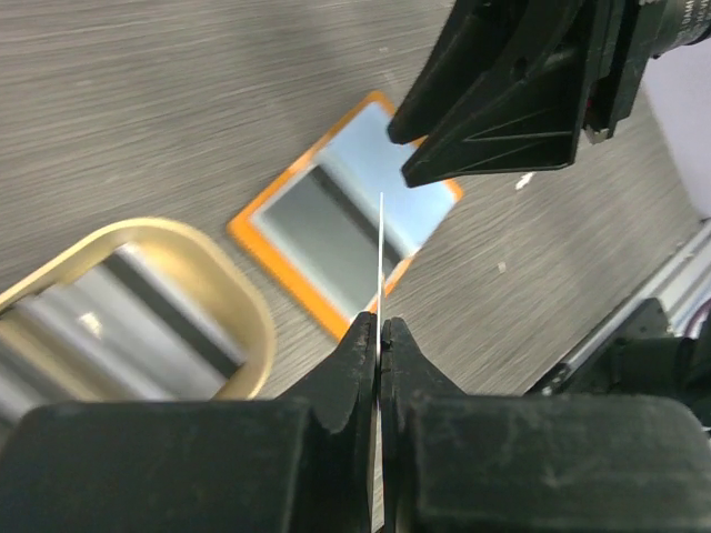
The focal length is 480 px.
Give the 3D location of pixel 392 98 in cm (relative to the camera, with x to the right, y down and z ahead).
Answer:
(2.9, -12.7, 36.2)

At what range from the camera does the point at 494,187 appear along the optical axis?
39.8 centimetres

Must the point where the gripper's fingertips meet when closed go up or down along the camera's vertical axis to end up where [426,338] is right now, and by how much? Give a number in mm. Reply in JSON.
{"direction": "down", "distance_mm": 32}

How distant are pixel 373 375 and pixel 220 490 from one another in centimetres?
6.6

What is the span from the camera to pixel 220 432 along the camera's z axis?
33mm

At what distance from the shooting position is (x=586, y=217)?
45.5 centimetres

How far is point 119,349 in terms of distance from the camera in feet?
0.73

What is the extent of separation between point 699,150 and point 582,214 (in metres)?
0.25

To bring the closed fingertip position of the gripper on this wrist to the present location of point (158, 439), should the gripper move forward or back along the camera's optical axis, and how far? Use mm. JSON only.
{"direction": "back", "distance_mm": 116}

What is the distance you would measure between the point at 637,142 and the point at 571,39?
439mm

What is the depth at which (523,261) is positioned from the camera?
1.310ft

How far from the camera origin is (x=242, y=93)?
0.30 m

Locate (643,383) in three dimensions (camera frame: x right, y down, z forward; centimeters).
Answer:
(24.2, 9.8, 38.4)

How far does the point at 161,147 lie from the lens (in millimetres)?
273

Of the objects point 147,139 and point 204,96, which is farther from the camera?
point 204,96

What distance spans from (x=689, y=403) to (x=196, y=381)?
349 mm

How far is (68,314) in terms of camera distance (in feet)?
0.70

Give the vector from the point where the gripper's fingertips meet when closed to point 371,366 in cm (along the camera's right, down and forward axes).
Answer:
(-0.4, 0.2, -5.1)

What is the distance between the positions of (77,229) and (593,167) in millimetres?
455

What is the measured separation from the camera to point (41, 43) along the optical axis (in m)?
0.25

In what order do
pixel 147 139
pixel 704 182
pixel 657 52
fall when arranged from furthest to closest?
pixel 704 182, pixel 147 139, pixel 657 52

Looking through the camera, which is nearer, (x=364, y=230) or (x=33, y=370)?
(x=33, y=370)

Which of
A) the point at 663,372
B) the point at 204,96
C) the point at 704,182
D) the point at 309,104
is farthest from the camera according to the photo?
the point at 704,182

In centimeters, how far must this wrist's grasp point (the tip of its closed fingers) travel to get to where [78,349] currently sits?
13.8

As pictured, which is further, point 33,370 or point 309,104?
point 309,104

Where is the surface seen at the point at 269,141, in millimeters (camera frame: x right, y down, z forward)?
(-53, -78, 305)

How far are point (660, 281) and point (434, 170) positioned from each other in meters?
0.40
